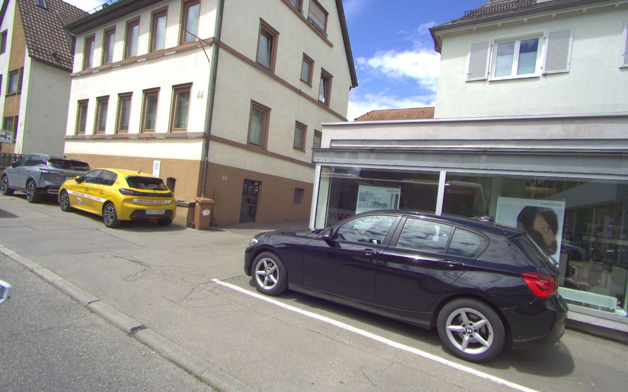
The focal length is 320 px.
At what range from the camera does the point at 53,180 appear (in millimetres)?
10487

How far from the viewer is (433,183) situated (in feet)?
38.6

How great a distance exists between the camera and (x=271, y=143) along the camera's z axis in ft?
41.8

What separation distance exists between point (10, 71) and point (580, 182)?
2919 centimetres

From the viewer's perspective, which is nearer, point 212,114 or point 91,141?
point 212,114

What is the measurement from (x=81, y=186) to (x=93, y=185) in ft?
1.75

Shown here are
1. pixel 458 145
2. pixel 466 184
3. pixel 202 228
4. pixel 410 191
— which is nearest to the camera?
pixel 458 145

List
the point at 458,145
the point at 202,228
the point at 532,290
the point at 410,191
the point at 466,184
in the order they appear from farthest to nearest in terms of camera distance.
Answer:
the point at 410,191 → the point at 466,184 → the point at 202,228 → the point at 458,145 → the point at 532,290

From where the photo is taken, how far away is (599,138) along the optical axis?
4.99 metres

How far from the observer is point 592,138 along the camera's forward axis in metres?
5.04

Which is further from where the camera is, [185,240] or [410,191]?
[410,191]

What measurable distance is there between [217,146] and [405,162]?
681cm

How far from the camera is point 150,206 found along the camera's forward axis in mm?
8596

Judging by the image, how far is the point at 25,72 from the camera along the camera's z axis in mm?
18967

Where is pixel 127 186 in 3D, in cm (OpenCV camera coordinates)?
(-486, -46, 836)

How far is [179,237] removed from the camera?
827 cm

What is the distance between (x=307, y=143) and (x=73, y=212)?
29.7ft

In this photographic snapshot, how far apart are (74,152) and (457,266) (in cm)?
1734

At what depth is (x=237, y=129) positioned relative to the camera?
11162 millimetres

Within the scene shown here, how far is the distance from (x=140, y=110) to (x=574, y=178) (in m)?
13.1

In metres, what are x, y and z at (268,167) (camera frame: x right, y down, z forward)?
(-1.84, -1.42, 12.70)

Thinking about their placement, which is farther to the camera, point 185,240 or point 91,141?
point 91,141

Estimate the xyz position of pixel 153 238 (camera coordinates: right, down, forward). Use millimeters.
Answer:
(-3922, 799, 7798)
